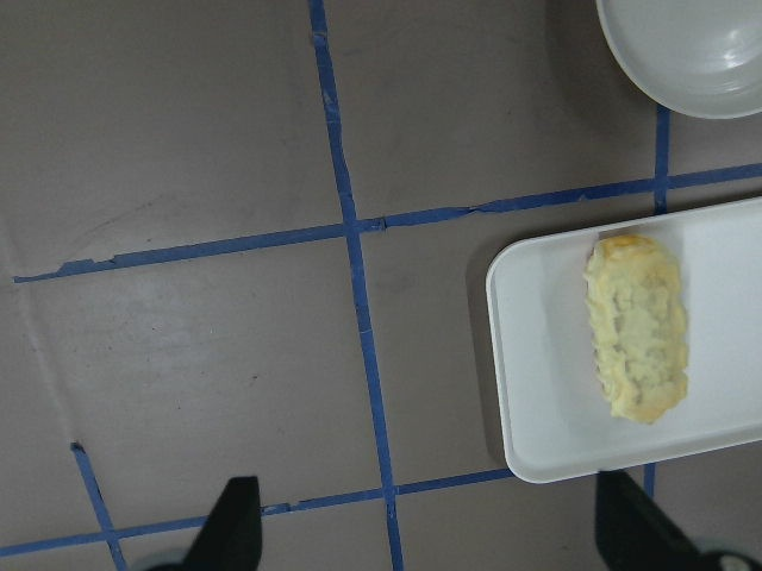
Prompt: Along the camera's axes (x forward, y left, z up), how many metres is the bread from the gripper's fingertips in x, in y, and in z? Make each value positive if it lies on that axis's positive side of the fingertips.
Response: (0.237, -0.166, 0.066)

